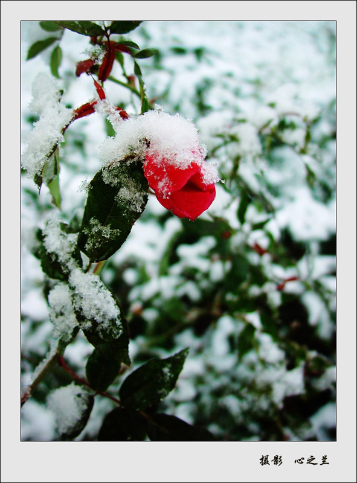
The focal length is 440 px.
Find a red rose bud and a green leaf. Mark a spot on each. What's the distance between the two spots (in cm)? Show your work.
Red rose bud: pixel (179, 185), depth ≈ 16.5 cm
Green leaf: pixel (113, 208), depth ≈ 18.3 cm
Difference in the image plane ≈ 2.9 cm
Depth difference = 18.3 − 16.5 = 1.8 cm
Distance = √(difference in the image plane² + depth difference²) = √(2.9² + 1.8²) = 3.4 cm
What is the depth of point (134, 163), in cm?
18.5
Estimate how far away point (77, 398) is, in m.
0.263
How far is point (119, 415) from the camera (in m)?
0.257
